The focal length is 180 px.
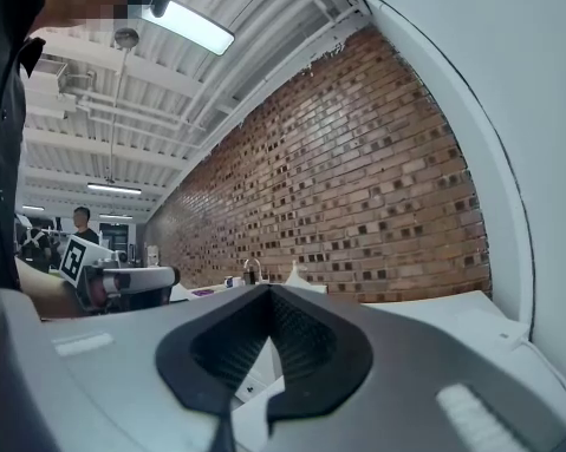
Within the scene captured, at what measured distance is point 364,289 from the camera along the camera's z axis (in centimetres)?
89.6

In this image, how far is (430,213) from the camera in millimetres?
688

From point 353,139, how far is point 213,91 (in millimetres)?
1572

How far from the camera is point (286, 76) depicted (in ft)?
3.970

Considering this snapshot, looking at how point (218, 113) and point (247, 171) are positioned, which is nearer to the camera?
point (247, 171)

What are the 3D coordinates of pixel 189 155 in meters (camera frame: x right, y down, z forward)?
(-1.719, -1.268, 2.861)

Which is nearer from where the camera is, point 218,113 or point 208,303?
point 208,303

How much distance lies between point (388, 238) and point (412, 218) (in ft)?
0.496

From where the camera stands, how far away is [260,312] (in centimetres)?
10.3

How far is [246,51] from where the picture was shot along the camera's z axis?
1.028m

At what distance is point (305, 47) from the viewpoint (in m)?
0.958

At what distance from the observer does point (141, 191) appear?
3.326 m

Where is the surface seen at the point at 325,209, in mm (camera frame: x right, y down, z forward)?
(253, -95, 1049)

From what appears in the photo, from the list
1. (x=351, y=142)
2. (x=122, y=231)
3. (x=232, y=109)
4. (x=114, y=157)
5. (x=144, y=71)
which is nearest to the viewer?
(x=351, y=142)

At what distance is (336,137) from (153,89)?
2.126 m

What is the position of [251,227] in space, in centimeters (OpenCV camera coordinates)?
(-26.9, 1.3, 150.5)

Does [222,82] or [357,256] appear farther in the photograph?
[222,82]

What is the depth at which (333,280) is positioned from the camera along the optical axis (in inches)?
39.84

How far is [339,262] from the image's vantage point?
0.990 metres

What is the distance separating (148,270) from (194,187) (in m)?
2.571

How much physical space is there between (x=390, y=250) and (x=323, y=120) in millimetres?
881

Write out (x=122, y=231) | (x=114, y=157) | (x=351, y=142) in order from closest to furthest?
1. (x=351, y=142)
2. (x=114, y=157)
3. (x=122, y=231)

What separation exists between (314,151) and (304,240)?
0.579m
